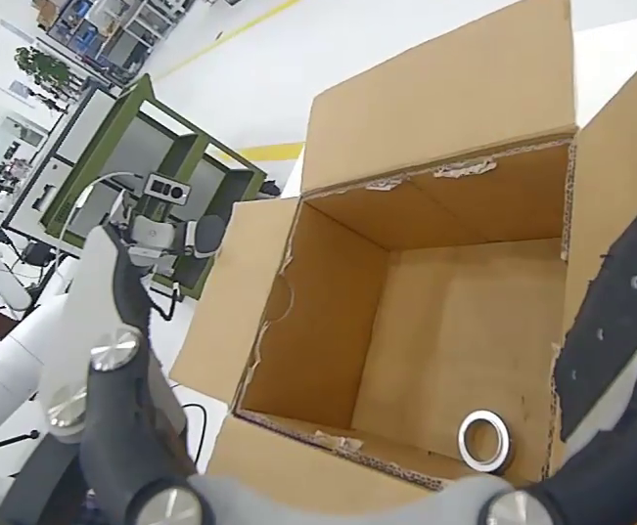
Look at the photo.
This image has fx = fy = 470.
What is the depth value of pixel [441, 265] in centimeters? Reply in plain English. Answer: About 52.9 centimetres from the camera.
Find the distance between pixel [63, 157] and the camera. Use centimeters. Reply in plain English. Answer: Depth: 188.8 centimetres.
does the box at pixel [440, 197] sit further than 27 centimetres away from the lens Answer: yes
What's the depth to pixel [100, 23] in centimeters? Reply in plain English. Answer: Somewhere near 503.5 centimetres.
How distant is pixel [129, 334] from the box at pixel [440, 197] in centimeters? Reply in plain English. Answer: Around 37.4 centimetres, point to point.
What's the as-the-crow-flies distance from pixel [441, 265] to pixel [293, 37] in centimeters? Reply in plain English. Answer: That's roughly 288.2 centimetres.
